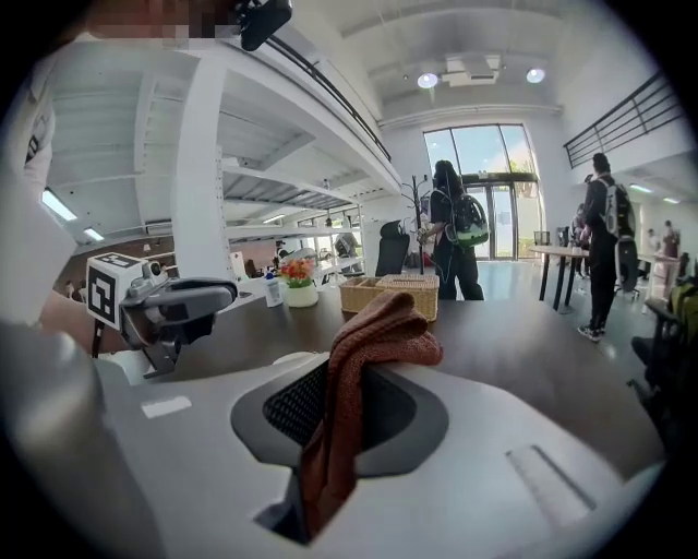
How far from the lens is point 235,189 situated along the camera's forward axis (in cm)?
119.7

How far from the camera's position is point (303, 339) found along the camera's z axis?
41.8cm

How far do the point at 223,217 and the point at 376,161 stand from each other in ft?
11.632

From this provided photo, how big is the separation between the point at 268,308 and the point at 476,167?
245.55 inches

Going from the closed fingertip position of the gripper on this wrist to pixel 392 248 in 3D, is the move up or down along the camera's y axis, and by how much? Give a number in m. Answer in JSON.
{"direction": "up", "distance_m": 0.316}

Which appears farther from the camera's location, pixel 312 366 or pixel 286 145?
pixel 286 145

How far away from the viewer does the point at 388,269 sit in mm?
1628

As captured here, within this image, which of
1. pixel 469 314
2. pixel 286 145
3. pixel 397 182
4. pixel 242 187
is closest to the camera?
pixel 469 314

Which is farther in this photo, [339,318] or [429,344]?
[339,318]

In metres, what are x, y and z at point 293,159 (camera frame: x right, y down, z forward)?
(-1.046, -2.228, 2.739)

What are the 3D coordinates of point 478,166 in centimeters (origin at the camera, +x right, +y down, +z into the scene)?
(396.3, -327.9, 366.8)

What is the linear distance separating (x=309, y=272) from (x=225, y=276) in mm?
562

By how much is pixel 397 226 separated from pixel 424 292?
4.090ft

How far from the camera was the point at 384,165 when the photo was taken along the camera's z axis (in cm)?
355.2

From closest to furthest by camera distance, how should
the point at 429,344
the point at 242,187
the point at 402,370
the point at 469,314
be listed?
the point at 402,370, the point at 429,344, the point at 469,314, the point at 242,187

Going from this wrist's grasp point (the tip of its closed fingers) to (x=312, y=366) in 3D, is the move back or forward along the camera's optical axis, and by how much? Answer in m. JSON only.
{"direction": "back", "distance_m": 0.023}

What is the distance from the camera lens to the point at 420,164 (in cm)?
436.0

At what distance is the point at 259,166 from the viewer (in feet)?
8.458

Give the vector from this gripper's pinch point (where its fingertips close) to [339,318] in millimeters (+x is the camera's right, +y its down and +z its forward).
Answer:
(-19, 88, 410)

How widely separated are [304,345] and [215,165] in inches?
41.18

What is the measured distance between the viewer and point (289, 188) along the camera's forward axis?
4.808 ft

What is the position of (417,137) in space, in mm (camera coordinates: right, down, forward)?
(2232, -4418, 4139)

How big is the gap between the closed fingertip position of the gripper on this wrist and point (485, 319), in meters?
0.484

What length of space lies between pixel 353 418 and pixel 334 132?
257.0cm

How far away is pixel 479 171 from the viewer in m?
3.693

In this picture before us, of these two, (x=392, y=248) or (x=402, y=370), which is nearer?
(x=402, y=370)

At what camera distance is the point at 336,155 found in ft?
9.389
